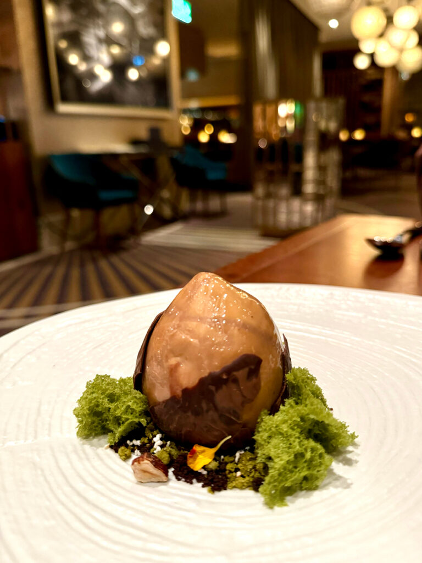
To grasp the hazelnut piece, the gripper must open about 1.3 centimetres.
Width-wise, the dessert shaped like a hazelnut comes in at 6.2 centimetres.
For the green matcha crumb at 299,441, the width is 3.3 centimetres.
